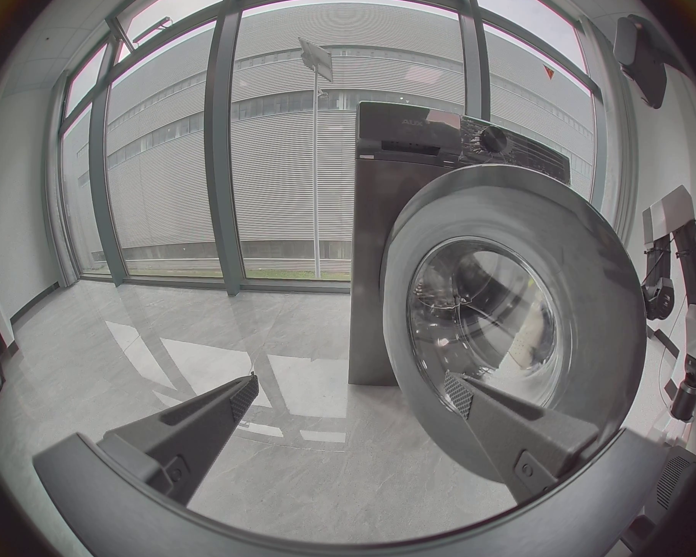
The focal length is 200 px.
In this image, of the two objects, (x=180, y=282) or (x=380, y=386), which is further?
(x=180, y=282)

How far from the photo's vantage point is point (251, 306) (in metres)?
1.131

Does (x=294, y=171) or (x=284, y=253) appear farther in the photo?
(x=284, y=253)

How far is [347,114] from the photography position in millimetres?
895

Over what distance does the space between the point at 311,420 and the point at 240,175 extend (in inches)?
51.75

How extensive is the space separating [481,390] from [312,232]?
1.213m

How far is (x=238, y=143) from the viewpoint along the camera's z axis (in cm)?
95.6

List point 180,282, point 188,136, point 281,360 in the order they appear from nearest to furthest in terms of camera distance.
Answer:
point 281,360 < point 188,136 < point 180,282

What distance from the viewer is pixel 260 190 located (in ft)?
3.570

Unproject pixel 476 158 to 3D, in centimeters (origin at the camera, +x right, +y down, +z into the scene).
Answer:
(27.0, -25.0, 33.3)

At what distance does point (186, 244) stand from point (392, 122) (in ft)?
5.173

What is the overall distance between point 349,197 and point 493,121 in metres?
1.029

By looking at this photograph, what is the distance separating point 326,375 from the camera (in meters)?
0.730

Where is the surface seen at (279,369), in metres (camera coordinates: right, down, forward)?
(-0.274, 0.369, 0.737)

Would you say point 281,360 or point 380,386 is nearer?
point 380,386

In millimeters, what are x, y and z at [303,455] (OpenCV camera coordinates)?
(-128, 512, 449)

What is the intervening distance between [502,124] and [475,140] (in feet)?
3.589

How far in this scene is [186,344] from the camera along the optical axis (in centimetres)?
79.1

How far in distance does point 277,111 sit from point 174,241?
3.915 ft

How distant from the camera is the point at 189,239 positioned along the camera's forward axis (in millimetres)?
1203

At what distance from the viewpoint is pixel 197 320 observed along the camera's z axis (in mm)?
962

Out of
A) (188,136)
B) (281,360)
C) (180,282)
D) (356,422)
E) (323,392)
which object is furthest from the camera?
(180,282)

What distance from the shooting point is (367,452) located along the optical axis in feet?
1.526
